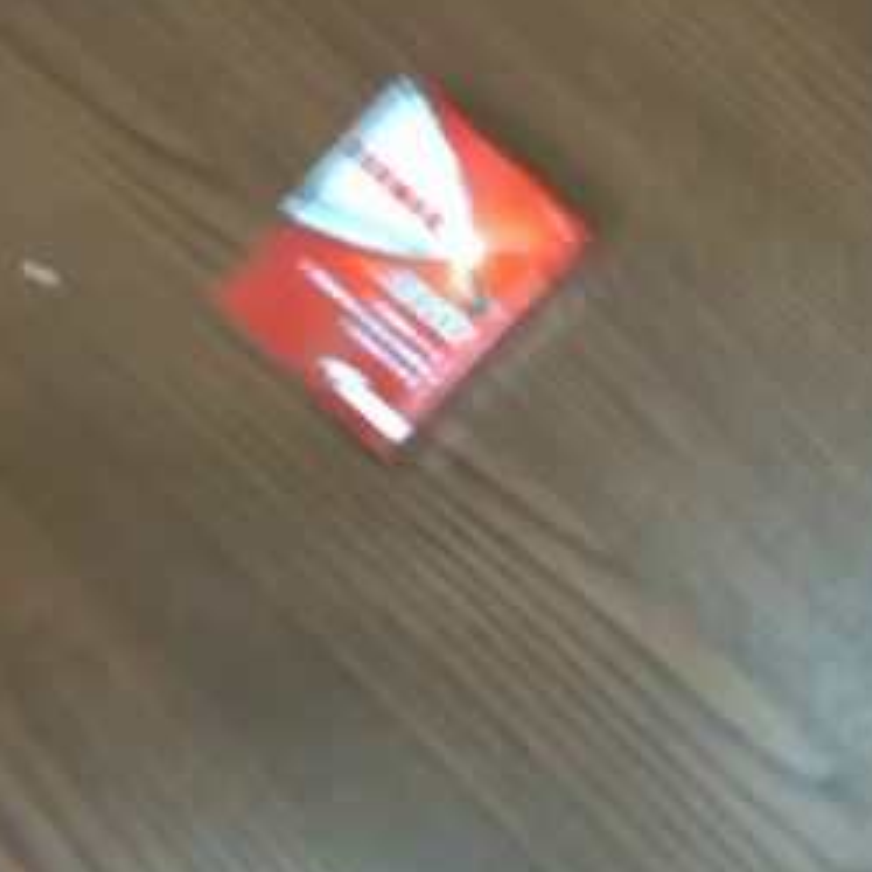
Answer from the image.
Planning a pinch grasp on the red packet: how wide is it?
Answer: 0.08 m
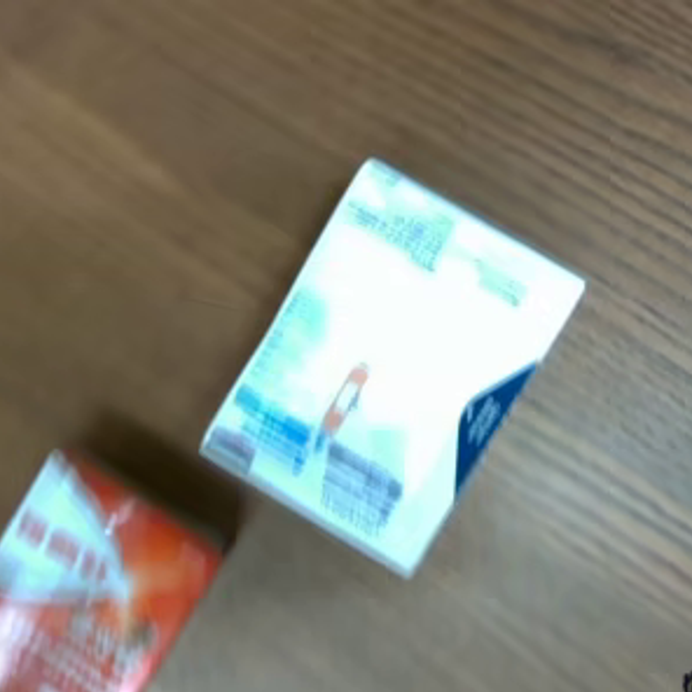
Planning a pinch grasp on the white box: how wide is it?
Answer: 0.08 m
